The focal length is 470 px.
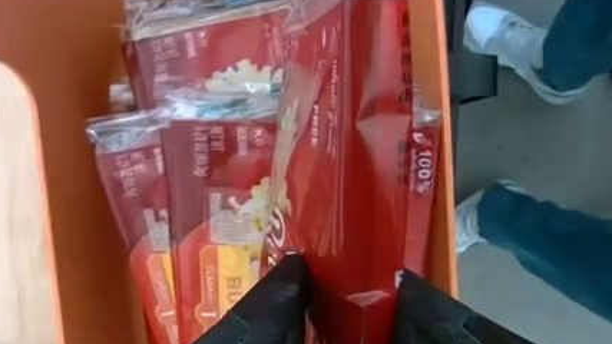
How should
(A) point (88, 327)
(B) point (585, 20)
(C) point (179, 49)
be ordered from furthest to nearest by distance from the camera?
(B) point (585, 20)
(A) point (88, 327)
(C) point (179, 49)

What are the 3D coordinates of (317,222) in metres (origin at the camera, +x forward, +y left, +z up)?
(0.093, -0.002, -0.010)

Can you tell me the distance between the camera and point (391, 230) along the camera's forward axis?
0.080 meters

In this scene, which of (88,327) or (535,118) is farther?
(535,118)

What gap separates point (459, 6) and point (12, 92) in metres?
0.285

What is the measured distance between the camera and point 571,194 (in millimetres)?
990

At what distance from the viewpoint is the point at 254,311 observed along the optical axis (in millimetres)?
73

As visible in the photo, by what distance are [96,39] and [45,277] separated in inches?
6.24

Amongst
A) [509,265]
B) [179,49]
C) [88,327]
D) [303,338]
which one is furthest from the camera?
[509,265]

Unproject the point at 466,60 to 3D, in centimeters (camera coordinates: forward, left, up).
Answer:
(28.9, -9.8, 6.7)

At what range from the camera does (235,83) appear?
20.5cm

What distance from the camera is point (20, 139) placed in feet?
0.952

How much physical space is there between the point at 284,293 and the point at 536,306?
1039 millimetres

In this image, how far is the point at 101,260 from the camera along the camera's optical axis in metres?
0.250

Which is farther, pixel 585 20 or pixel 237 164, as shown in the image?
pixel 585 20

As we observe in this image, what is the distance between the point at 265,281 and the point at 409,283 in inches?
1.06

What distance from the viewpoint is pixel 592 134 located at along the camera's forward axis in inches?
38.95

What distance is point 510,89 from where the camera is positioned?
0.988 m

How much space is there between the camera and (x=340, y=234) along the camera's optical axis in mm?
84

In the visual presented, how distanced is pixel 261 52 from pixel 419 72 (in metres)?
0.069

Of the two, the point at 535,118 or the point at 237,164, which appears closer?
the point at 237,164

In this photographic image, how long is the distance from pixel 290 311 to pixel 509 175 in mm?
1012

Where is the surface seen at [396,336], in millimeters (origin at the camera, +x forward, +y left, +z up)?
(81, -16, -29)
